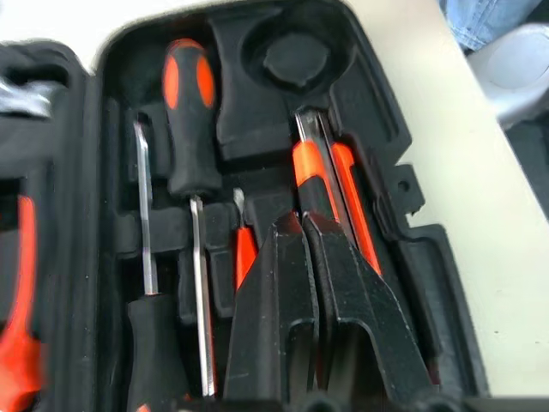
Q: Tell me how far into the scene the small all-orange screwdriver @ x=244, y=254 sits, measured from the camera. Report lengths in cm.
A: The depth is 13.8 cm.
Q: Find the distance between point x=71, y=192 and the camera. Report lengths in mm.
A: The camera is 147 mm from point x=71, y=192.
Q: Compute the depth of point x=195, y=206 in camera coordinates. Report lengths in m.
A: Somewhere near 0.147 m.
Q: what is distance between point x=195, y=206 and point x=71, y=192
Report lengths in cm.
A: Around 5.5 cm.
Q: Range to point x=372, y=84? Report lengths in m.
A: About 0.158 m.
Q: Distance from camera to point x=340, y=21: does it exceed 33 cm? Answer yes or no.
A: no
